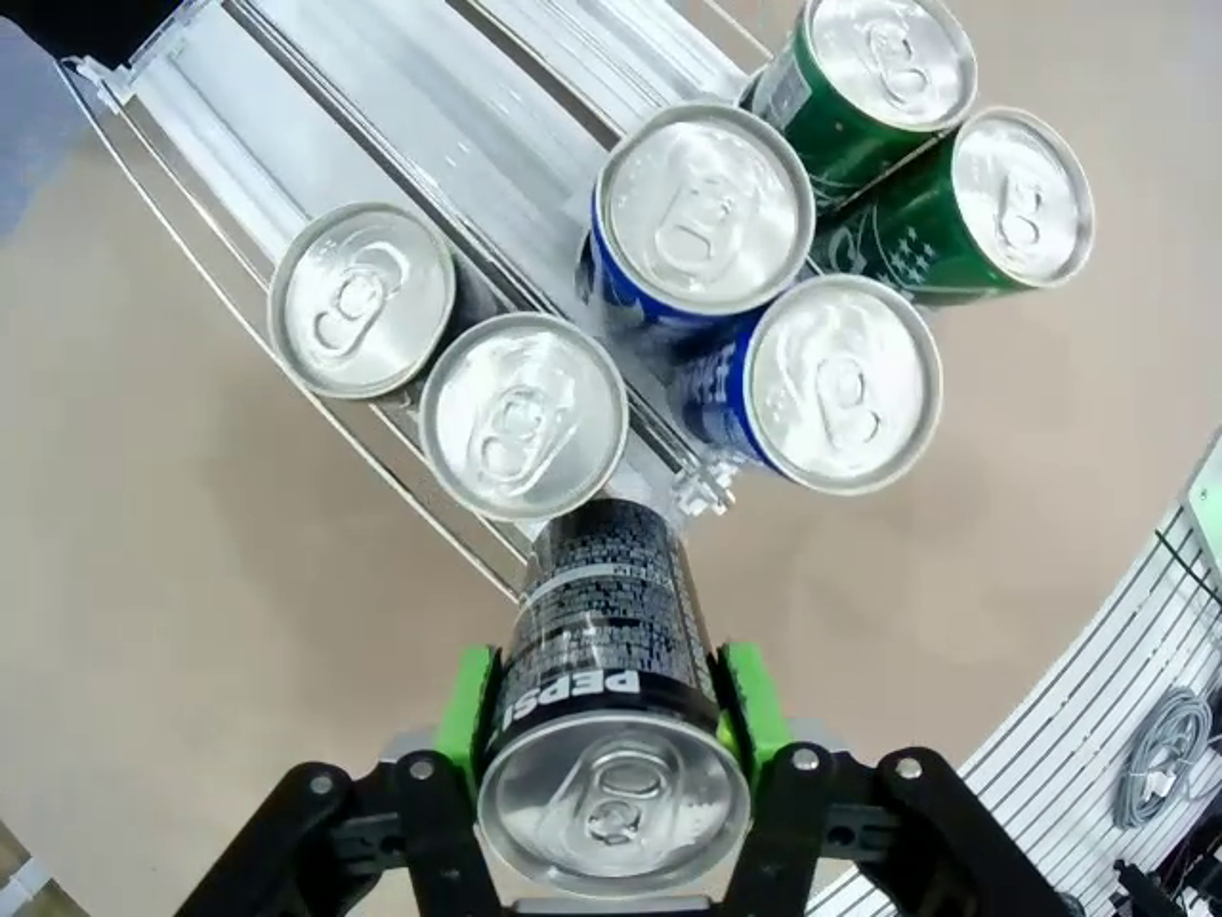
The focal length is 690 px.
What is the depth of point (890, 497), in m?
0.310
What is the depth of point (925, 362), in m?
0.160
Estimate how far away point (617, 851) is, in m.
0.109
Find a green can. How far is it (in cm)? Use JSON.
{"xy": [986, 214], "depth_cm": 15.7}
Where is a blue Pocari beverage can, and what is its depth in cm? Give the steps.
Pixel: (821, 386)
Opposite edges: (766, 310), (875, 490)
Size in pixels = √((875 − 766)² + (490 − 310)²) = 210 px
Real size ≈ 5.1 cm
Depth = focal length × real size / size in pixels = 690 × 5.1 / 210 = 16.8 cm
